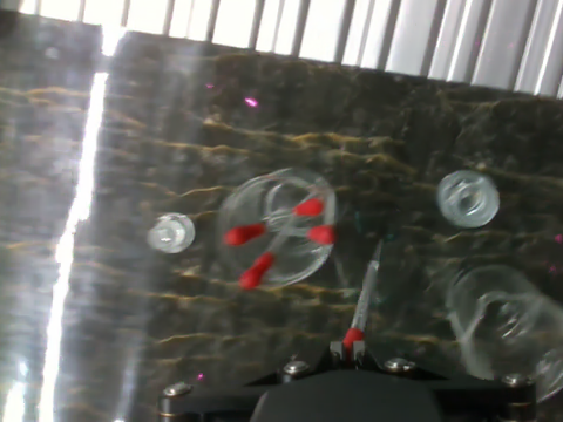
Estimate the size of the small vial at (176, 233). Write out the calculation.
True size ~ 4.3 cm
Opposite edges: (149, 233), (194, 233)
Size in the image = 194 - 149 = 45 px
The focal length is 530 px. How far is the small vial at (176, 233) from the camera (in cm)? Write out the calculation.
Distance = focal length * true size / size in the image = 530 * 4.3 / 45 = 50.6 cm
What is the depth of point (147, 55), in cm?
48.4
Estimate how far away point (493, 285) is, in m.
0.502
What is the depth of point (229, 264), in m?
0.509
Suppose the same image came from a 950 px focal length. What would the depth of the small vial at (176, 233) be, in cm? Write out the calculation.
Distance = focal length * true size / size in the image = 950 * 4.3 / 45 = 90.8 cm
